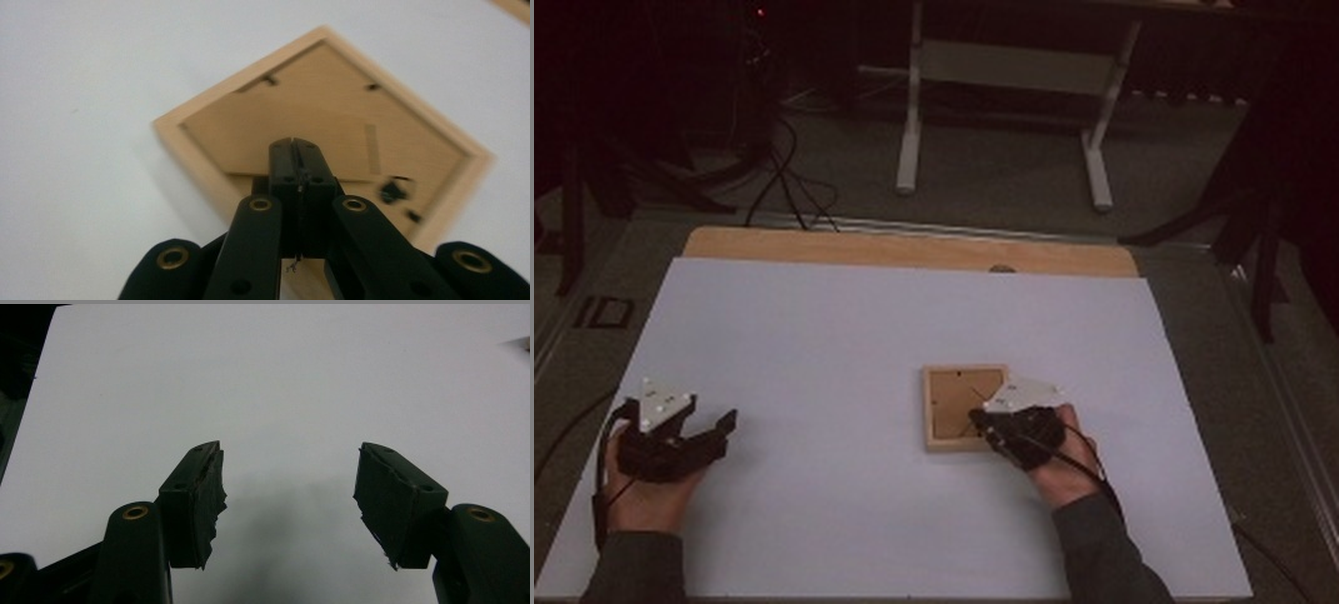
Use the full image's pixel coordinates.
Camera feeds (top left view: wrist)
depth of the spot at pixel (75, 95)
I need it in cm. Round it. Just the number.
16
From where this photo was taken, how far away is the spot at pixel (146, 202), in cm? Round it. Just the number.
14
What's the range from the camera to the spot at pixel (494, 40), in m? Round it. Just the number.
0.24
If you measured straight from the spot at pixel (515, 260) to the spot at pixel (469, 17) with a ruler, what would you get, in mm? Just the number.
218
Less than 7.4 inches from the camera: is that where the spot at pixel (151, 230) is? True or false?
true
